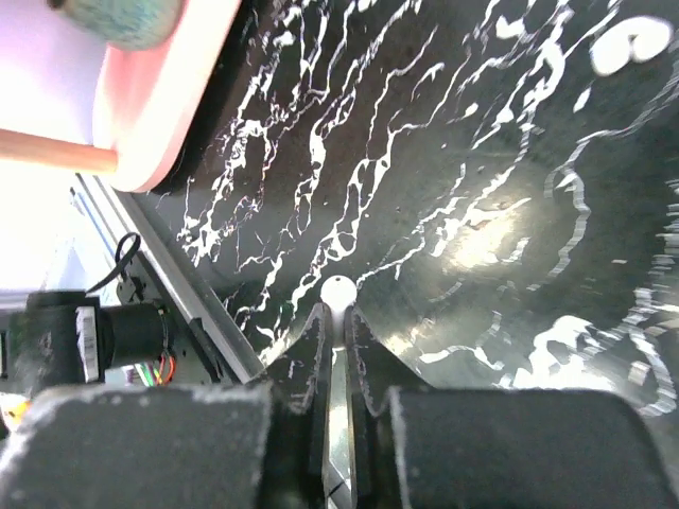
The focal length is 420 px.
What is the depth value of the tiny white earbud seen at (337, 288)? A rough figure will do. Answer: ~15cm
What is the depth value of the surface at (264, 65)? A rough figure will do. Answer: ~36cm
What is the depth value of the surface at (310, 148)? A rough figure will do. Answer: ~33cm
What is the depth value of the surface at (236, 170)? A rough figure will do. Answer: ~38cm
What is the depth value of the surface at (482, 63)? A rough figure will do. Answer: ~25cm
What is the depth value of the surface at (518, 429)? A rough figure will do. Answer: ~3cm
